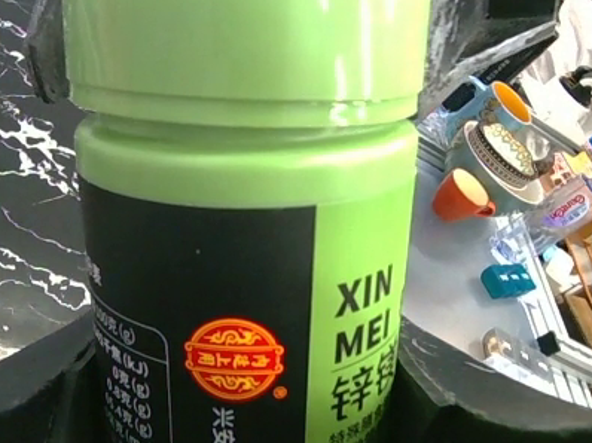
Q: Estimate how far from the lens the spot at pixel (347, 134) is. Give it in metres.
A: 0.072 metres
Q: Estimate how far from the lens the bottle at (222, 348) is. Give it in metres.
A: 0.075 metres
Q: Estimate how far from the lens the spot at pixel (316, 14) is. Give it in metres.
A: 0.062 metres
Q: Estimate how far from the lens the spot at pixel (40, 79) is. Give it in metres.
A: 0.121 metres
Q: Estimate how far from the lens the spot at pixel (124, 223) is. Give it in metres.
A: 0.072 metres
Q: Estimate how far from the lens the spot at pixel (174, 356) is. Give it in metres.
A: 0.076 metres
